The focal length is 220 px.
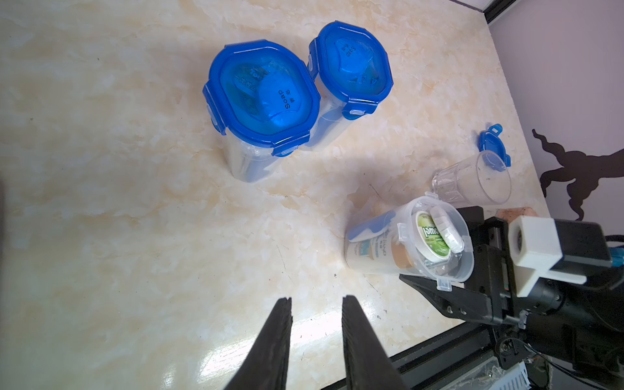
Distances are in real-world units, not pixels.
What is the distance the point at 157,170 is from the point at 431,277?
12.24 inches

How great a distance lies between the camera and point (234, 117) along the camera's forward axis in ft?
0.51

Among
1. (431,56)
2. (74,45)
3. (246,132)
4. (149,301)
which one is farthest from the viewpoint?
(431,56)

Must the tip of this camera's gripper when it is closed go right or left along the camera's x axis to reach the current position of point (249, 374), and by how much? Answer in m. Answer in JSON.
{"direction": "left", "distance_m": 0.017}

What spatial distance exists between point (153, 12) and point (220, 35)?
83 mm

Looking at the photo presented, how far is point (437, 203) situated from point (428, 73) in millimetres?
378

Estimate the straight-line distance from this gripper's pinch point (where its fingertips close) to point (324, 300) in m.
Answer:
0.22

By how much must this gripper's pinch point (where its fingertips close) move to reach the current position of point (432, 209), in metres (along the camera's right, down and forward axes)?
(0.117, -0.029, 0.122)

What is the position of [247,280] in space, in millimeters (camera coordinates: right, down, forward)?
(-82, 107, 266)

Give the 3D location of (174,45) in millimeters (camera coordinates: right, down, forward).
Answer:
(-188, -177, 291)

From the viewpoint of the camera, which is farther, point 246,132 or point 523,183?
point 523,183

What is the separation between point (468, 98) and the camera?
52.0 centimetres

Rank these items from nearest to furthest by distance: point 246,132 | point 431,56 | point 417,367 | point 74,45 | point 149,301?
point 246,132 < point 149,301 < point 74,45 < point 417,367 < point 431,56

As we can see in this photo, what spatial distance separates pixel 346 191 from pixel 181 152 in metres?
0.23

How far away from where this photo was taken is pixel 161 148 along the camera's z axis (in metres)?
0.26

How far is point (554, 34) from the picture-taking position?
583 mm

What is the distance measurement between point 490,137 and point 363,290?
456 millimetres

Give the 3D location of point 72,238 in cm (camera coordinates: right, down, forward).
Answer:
(-24.0, 4.8, 21.6)

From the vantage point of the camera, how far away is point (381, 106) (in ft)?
1.34

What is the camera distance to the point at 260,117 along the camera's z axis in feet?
0.53

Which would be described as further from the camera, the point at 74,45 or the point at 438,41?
the point at 438,41

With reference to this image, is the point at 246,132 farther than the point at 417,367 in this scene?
No

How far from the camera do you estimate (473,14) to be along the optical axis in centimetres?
61.8

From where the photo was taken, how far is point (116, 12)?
0.27m

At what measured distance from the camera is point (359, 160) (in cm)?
36.6

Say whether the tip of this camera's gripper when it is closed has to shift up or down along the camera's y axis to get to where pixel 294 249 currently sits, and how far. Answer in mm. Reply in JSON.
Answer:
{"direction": "down", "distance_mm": 29}

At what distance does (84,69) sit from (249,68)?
0.756 ft
